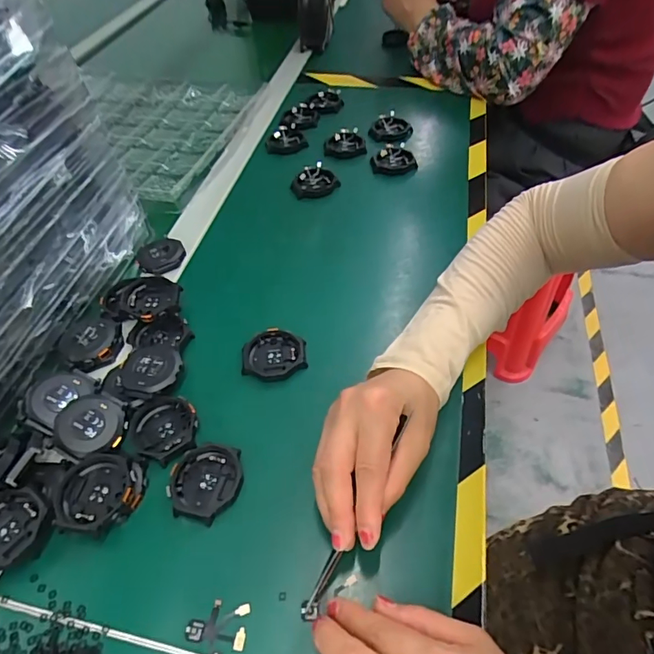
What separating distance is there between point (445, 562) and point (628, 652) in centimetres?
17.4

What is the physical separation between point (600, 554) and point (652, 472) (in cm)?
84.2

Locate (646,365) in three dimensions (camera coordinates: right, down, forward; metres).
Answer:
(0.902, 0.110, 1.301)

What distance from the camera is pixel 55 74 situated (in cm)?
39.8

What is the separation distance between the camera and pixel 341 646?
0.231 metres

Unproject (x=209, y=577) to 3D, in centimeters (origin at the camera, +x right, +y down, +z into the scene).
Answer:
(-7.3, 15.7, 28.7)

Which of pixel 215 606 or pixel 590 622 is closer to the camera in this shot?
pixel 215 606

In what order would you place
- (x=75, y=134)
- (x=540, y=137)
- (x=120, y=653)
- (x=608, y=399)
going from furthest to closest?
(x=608, y=399) → (x=540, y=137) → (x=75, y=134) → (x=120, y=653)

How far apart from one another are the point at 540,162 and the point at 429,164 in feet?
0.895

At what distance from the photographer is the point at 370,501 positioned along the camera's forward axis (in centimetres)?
25.9

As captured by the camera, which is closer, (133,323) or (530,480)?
(133,323)

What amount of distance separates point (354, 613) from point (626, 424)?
3.924 ft

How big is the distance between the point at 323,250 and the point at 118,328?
0.321 metres

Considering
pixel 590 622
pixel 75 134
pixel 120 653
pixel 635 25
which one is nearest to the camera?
pixel 120 653

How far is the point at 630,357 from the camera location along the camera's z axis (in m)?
1.330

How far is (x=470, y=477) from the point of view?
0.320 meters

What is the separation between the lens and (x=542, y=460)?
1.125 m

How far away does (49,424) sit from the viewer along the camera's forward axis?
0.349 meters

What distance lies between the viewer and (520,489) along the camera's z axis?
1.079m

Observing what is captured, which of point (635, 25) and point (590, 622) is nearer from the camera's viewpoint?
point (590, 622)

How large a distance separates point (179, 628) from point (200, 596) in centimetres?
1.9

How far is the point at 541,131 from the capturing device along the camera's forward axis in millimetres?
798

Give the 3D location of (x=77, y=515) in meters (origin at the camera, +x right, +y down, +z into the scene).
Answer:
(-0.164, 0.124, 0.303)
